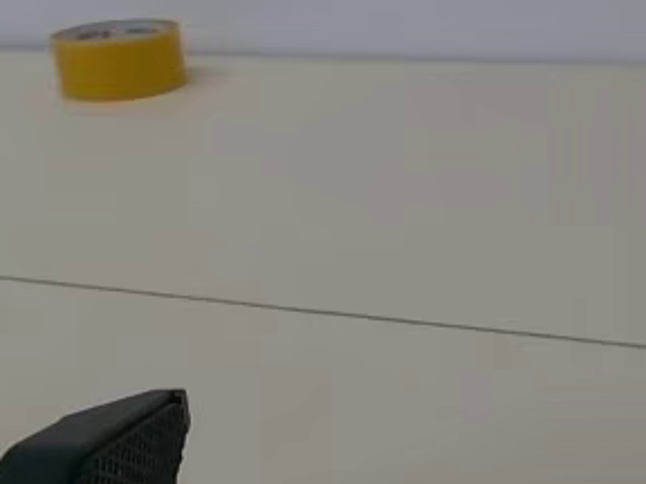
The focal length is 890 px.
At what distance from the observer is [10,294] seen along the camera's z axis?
352mm

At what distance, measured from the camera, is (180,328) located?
317mm

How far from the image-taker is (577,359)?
0.279 metres

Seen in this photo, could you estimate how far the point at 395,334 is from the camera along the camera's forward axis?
0.995 ft

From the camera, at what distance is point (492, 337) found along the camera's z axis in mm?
296

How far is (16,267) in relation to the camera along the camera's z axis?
37.5 cm

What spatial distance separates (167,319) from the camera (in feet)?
1.061

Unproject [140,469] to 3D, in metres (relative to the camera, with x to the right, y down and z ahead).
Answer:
(-0.018, 0.022, 0.086)

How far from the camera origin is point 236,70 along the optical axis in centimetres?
66.7

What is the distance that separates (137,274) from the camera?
1.179 ft
